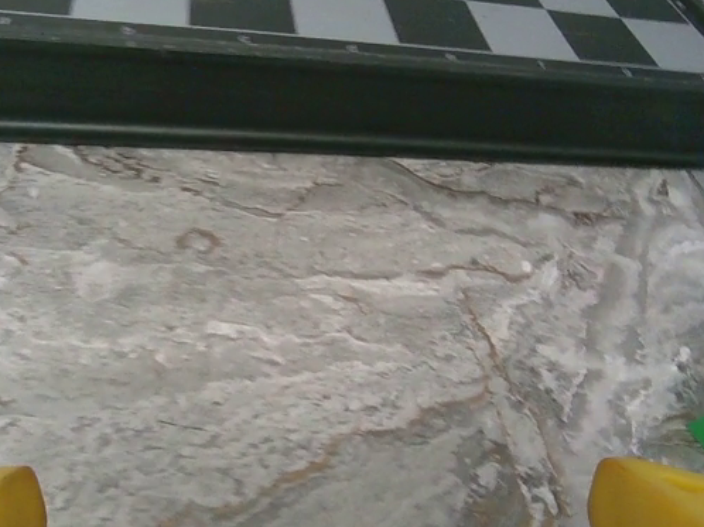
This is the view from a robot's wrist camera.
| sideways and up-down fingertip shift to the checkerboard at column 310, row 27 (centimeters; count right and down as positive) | (0, -7) |
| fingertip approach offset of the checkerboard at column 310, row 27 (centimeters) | 16 |
